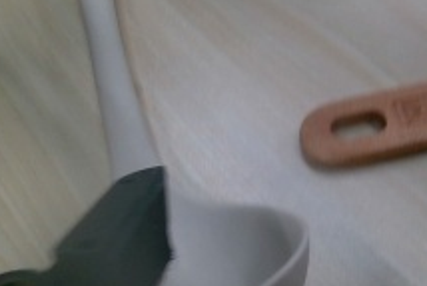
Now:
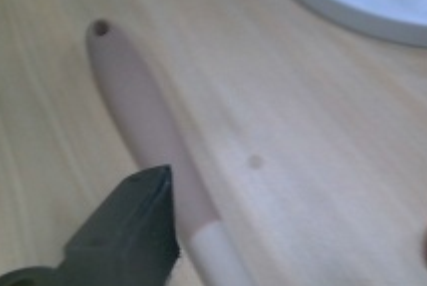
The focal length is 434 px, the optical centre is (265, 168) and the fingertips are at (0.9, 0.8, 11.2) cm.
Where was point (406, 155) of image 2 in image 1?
[290, 71]
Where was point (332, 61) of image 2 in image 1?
out of view
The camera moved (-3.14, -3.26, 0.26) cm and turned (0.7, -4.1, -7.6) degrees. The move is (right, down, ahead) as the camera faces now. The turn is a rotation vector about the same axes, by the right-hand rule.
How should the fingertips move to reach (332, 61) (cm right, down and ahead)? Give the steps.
Same point in image 1: out of view, so can't triangulate
Estimated depth ≈ 19.9 cm
Right of the camera = (x − centre x) × depth ÷ focal length = (332 − 265) × 19.9 ÷ 434 = 3.1 cm
Down from the camera = (y − centre y) × depth ÷ focal length = (61 − 168) × 19.9 ÷ 434 = -4.9 cm
From the fingertips = (right, down, depth) − fingertips = (3.1, -4.9, 19.9) − (0.9, 0.8, 11.2) = (2.2, -5.7, 8.7) cm
Would closing now pinch that exact spot? no
